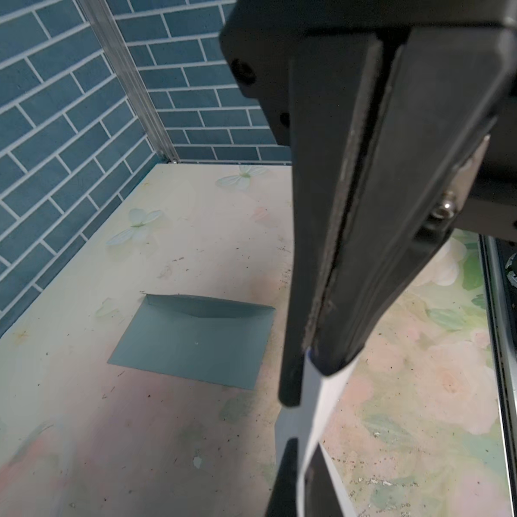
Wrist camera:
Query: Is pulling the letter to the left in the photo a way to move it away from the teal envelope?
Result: no
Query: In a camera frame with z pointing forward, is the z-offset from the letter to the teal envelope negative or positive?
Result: positive
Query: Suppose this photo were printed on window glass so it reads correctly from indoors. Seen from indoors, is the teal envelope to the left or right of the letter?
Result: left
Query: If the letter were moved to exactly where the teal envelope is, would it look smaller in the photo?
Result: yes
